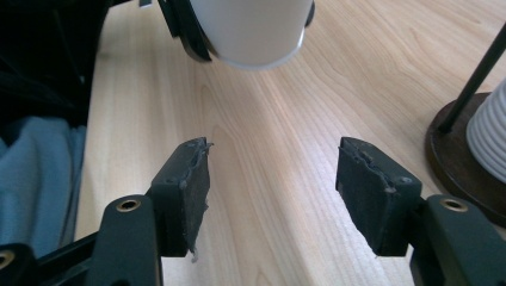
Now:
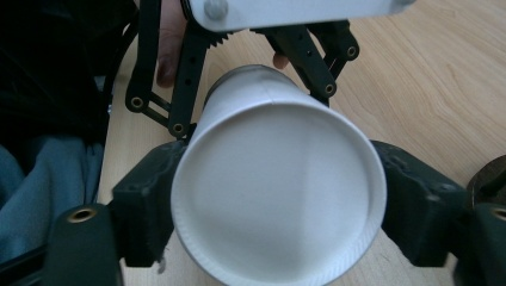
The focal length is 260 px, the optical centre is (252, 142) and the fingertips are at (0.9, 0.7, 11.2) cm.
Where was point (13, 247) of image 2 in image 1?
[4, 201]
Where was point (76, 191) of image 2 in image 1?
[64, 161]
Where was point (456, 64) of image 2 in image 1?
[418, 28]
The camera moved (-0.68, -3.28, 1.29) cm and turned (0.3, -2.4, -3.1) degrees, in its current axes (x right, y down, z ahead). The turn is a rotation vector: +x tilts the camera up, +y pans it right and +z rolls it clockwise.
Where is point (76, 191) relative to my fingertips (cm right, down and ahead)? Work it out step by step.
Match in image 1: (64, 161)
Lens distortion: small
Corrected for the turn = (64, 161) rotated by (-0.3, 2.4, 3.1) degrees = (79, 152)
Parallax in y = 152 − 191 = -39 px
Pixels from centre = 152 − 142 = 10 px
Depth = (focal length × move down − pixels from centre × move ahead) ÷ parallax = (260 × (-3.28) − 10 × 1.29) ÷ (-39) = (-852.8 − 12.9) ÷ (-39) = -865.7 ÷ (-39) = 22.2 cm
Right of the camera = (x − centre x) × depth ÷ focal length = (76 − 252) × 22.2 ÷ 260 = -15.0 cm
Down from the camera = (y − centre y) × depth ÷ focal length = (191 − 142) × 22.2 ÷ 260 = 4.2 cm
Offset = (right, down, depth) − fingertips = (-15.0, 4.2, 22.2) − (0.9, 0.7, 11.2) = (-15.9, 3.5, 11.0) cm
Between the fingers? no
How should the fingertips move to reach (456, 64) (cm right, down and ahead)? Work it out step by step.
Match in image 1: (418, 28)
Lens distortion: small
Corrected for the turn = (418, 28) rotated by (-0.3, 2.4, 3.1) degrees = (439, 36)
Parallax in y = 36 − 64 = -28 px
Pixels from centre = 36 − 142 = -106 px
Depth = (focal length × move down − pixels from centre × move ahead) ÷ parallax = (260 × (-3.28) − (-106) × 1.29) ÷ (-28) = (-852.8 − (-136.74)) ÷ (-28) = -716.06 ÷ (-28) = 25.6 cm
Right of the camera ≈ 20.3 cm
Down from the camera ≈ -7.8 cm
Offset = (right, down, depth) − fingertips = (20.3, -7.8, 25.6) − (0.9, 0.7, 11.2) = (19.4, -8.5, 14.4) cm
Between the fingers? no
